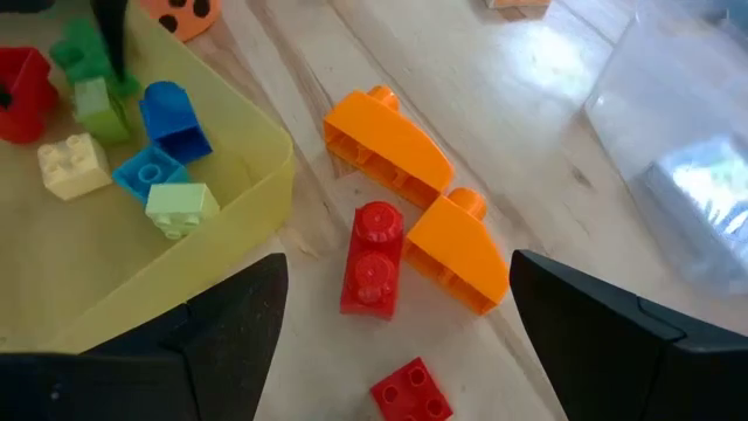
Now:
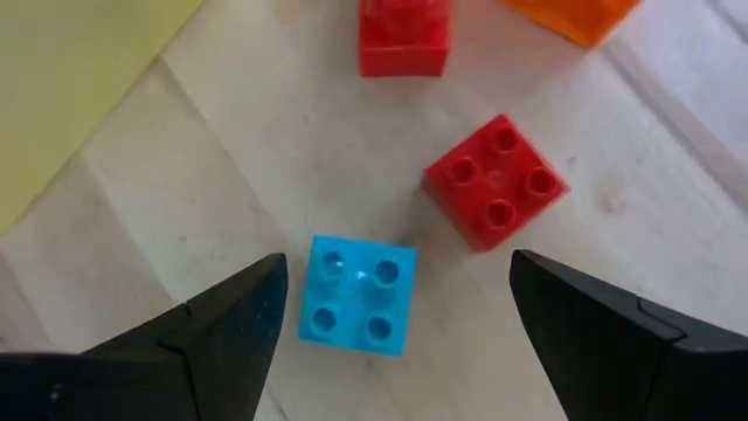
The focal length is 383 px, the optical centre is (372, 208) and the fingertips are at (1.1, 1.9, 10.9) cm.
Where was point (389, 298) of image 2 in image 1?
out of view
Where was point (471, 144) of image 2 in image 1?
[397, 376]
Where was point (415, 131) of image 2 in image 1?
[370, 353]
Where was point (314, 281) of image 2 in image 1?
out of view
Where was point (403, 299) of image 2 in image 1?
out of view
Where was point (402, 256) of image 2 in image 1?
out of view
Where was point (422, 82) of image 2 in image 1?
[378, 321]
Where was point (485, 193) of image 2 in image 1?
[402, 410]
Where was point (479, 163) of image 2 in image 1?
[401, 390]
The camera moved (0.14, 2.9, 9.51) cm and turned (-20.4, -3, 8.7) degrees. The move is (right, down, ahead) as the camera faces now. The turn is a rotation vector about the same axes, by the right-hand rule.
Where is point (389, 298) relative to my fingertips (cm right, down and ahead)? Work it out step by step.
Same point in image 1: out of view, so can't triangulate
Depth ≈ 11.0 cm
Right of the camera = (x - centre x) * depth / focal length = (389 - 372) * 11.0 / 383 = 0.5 cm
Down from the camera = (y - centre y) * depth / focal length = (298 - 208) * 11.0 / 383 = 2.6 cm
From the fingertips = (right, down, depth) - fingertips = (0.5, 2.6, 11.0) - (1.1, 1.9, 10.9) = (-0.6, 0.7, 0.1) cm
Would the fingertips close on that exact spot? yes
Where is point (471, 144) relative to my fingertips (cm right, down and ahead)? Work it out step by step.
Same point in image 1: (397, 376)
Lens distortion: small
Without the rotation = (397, 376) rotated by (20.4, 3, -8.7) degrees = (428, 224)
Parallax in y = 224 - 144 = 80 px
Pixels from centre = 224 - 208 = 16 px
Depth = (focal length * move down - pixels from centre * move ahead) / parallax = (383 * 2.9 - 16 * 9.51) / 80 = (1110.7 - 152.16) / 80 = 958.54 / 80 = 12.0 cm
Right of the camera = (x - centre x) * depth / focal length = (471 - 372) * 12.0 / 383 = 3.1 cm
Down from the camera = (y - centre y) * depth / focal length = (144 - 208) * 12.0 / 383 = -2.0 cm
From the fingertips = (right, down, depth) - fingertips = (3.1, -2.0, 12.0) - (1.1, 1.9, 10.9) = (2.0, -3.9, 1.1) cm
Would the fingertips close on that exact spot? no
